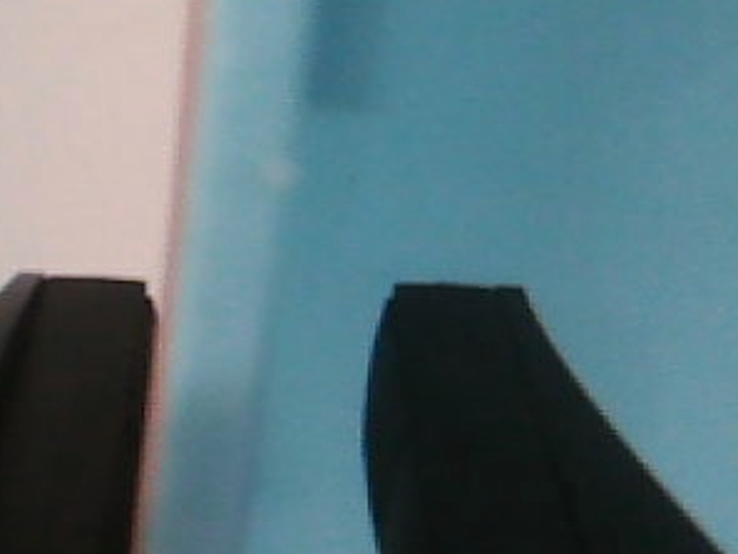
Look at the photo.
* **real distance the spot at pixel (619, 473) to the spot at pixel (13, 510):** 4.3 cm
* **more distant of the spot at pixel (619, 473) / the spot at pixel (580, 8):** the spot at pixel (580, 8)
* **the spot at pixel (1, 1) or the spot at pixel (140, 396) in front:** the spot at pixel (140, 396)
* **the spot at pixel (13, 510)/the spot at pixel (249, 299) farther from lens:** the spot at pixel (249, 299)
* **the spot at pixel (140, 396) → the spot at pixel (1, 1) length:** 14.0 cm
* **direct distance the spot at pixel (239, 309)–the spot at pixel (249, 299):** 0.3 cm
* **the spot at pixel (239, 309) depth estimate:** 22.0 cm
